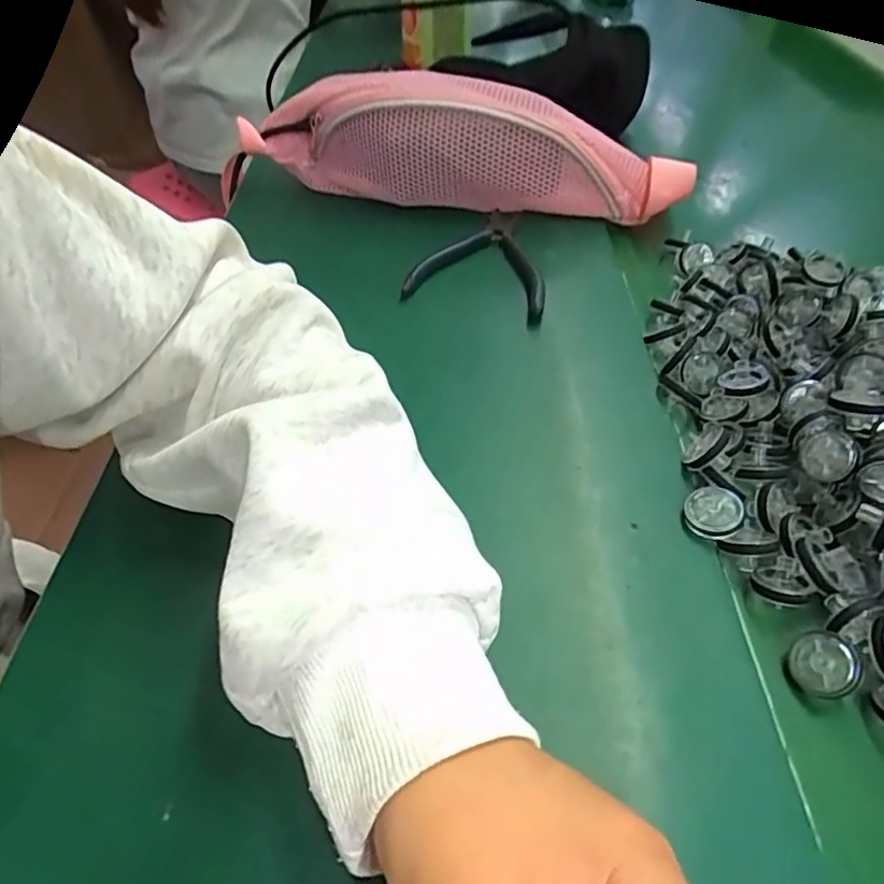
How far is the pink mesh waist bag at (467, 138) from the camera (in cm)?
46.9
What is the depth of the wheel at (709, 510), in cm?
27.5
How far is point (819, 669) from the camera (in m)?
0.230
